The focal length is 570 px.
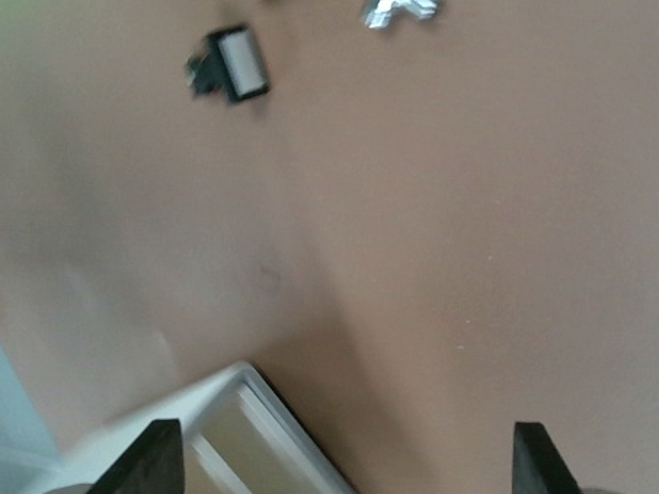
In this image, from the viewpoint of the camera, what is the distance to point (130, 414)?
728mm

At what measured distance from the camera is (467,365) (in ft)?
1.431

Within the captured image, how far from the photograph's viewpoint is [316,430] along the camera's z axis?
565 millimetres

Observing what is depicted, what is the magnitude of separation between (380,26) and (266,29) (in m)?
0.095

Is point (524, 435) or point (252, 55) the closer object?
point (524, 435)

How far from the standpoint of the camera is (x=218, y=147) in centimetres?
46.6

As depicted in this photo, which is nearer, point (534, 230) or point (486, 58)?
point (486, 58)

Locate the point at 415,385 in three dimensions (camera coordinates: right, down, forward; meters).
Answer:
(0.073, 0.117, 0.473)

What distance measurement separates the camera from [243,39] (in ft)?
1.295

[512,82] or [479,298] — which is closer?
[512,82]

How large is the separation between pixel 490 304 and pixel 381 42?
0.197m

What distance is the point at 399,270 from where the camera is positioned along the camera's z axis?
16.91 inches

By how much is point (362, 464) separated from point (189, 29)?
418 millimetres

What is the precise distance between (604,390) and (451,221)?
0.163m

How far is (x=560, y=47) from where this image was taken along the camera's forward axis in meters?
0.306

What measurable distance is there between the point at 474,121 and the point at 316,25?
0.408 feet

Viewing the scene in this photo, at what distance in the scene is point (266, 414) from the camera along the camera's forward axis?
0.551 m

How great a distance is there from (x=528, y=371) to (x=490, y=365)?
0.029 m

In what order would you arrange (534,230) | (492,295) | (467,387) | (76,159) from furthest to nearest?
1. (76,159)
2. (467,387)
3. (492,295)
4. (534,230)

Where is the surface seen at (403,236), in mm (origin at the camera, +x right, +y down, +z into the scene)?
(55, -8, 413)

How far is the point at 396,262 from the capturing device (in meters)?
0.427

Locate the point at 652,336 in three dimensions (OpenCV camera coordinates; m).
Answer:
(0.212, 0.059, 0.351)

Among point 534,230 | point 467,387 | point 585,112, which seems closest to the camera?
point 585,112
